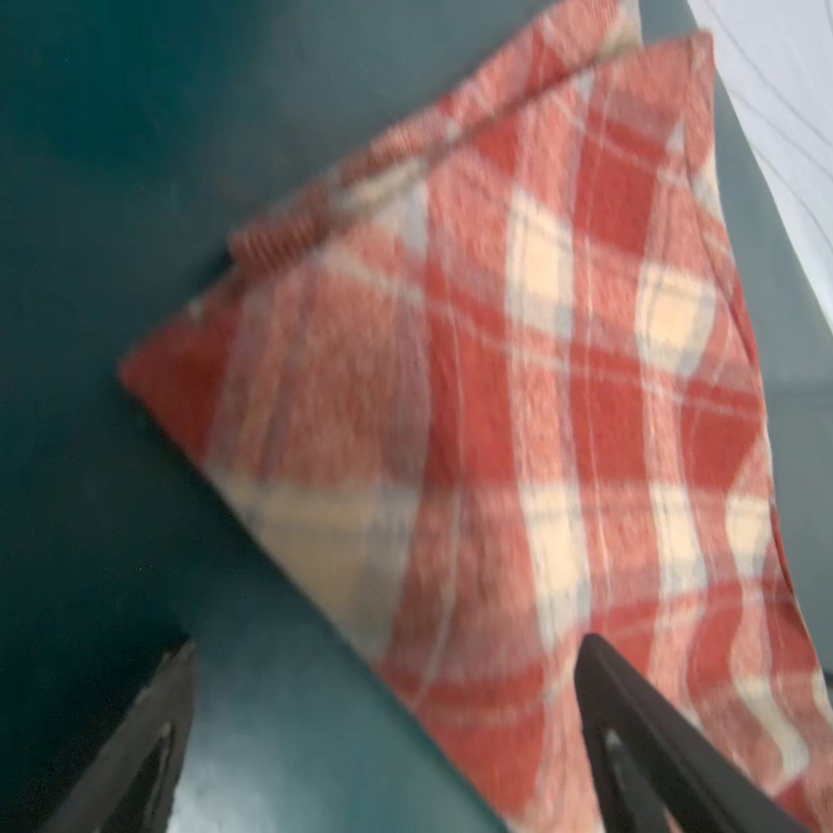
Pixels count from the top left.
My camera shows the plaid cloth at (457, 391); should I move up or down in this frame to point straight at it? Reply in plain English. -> To line up on the plaid cloth at (457, 391), the camera view shows the gripper should go up.
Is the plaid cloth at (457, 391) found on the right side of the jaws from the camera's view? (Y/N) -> Y
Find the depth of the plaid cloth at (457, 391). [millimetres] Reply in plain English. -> Measured from the camera, the plaid cloth at (457, 391) is 125mm away.
